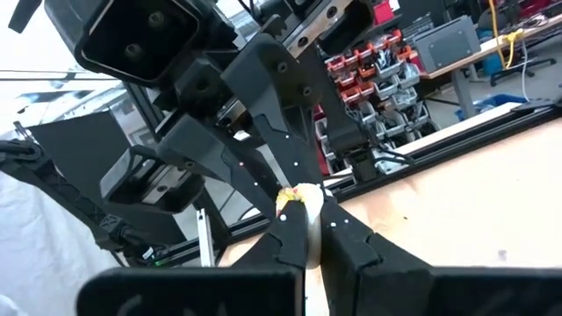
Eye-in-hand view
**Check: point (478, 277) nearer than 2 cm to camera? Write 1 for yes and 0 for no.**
0

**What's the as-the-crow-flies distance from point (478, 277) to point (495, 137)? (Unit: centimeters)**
56 cm

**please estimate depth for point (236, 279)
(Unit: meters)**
0.03 m

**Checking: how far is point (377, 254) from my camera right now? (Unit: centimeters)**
6 cm

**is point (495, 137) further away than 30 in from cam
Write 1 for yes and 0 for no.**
0

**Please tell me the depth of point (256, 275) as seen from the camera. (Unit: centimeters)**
3 cm

